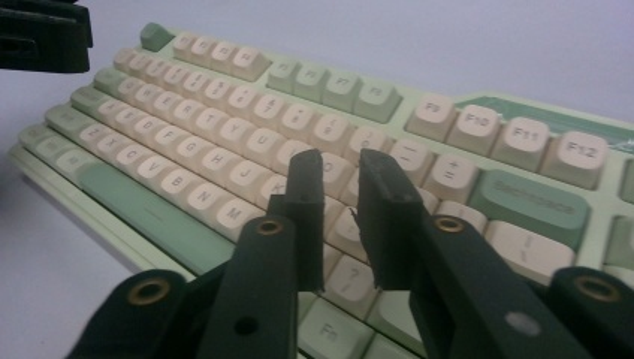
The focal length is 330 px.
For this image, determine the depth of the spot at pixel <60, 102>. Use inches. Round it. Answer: Approximately 10 in.
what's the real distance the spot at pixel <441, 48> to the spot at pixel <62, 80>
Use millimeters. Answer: About 318 mm apart.
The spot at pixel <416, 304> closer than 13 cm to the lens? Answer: Yes
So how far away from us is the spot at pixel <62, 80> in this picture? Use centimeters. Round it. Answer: It's roughly 28 cm from the lens.
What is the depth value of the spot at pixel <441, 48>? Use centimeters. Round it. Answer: I'd say 23 cm.
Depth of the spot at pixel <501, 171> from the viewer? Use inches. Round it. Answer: Roughly 5 in.
